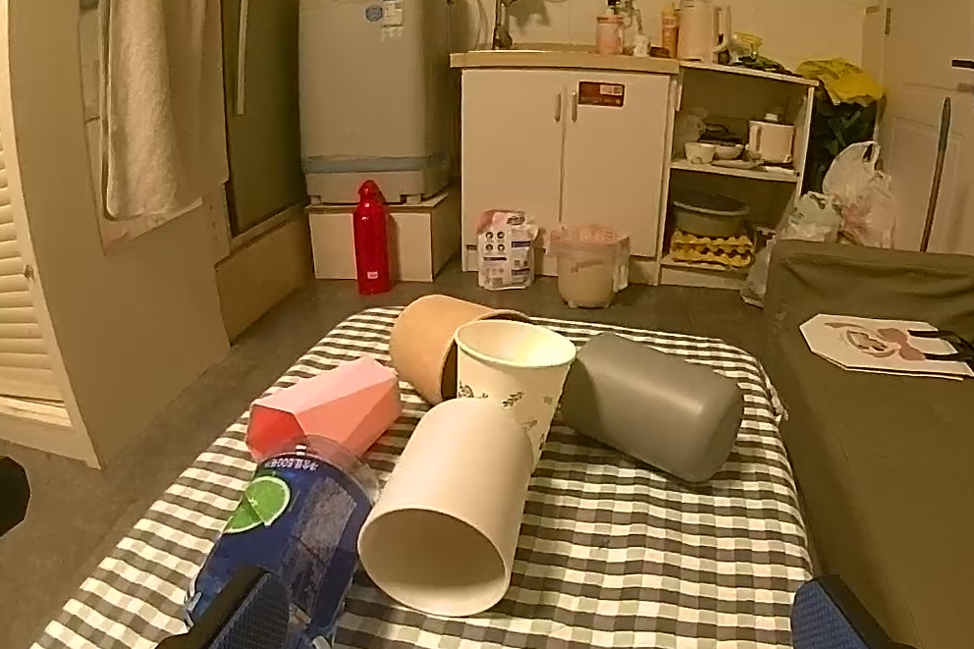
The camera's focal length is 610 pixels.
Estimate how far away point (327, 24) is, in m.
1.65
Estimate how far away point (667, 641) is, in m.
0.27
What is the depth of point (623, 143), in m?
1.89
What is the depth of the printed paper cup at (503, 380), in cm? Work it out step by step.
Real span ≈ 6.0 cm
Opposite edges: (458, 365), (558, 399)
Span in the image = sqrt((558 - 458)^2 + (399 - 365)^2) = 106 px
Depth = focal length * real span / span in the image = 610 * 6.0 / 106 = 34.5 cm
